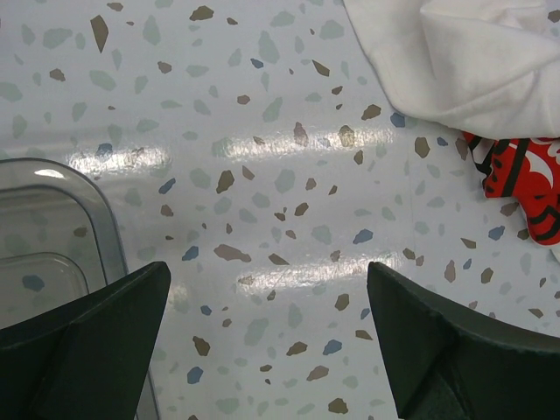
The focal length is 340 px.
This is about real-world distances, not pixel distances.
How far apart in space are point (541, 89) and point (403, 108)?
99mm

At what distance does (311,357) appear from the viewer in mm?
301

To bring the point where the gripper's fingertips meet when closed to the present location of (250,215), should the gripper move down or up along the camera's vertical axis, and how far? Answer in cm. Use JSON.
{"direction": "up", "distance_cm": 2.2}

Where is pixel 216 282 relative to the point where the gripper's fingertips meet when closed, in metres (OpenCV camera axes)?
(-0.049, 0.033, 0.136)

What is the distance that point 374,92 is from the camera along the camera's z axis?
296 millimetres

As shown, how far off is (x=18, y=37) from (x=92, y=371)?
277 millimetres

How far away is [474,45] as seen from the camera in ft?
0.823

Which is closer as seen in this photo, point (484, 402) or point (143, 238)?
point (484, 402)

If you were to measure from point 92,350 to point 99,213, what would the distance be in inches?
4.53

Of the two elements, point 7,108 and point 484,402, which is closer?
point 484,402

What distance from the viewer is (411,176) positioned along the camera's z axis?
30.6cm

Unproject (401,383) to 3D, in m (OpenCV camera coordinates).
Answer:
(0.037, 0.054, 0.107)

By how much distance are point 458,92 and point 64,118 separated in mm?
307

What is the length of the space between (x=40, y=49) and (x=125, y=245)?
0.159 meters

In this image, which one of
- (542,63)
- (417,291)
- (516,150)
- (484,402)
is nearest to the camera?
(484,402)

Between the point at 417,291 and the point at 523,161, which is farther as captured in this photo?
the point at 523,161

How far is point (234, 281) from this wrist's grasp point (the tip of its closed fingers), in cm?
14.6

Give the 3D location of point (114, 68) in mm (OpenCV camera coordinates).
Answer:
(-133, -111, 261)

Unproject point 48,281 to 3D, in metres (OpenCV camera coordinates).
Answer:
(-0.185, 0.053, 0.263)

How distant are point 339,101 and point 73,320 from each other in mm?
261

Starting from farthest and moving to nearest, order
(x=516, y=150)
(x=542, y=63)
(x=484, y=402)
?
(x=516, y=150)
(x=542, y=63)
(x=484, y=402)

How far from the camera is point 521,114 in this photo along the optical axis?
250 millimetres

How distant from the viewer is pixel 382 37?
0.294 metres

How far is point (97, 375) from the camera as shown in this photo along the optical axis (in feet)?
0.295

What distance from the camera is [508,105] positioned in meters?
0.250

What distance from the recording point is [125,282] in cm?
11.4

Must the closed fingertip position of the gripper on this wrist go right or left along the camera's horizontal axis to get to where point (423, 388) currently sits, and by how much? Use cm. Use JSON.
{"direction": "right", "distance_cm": 4.5}
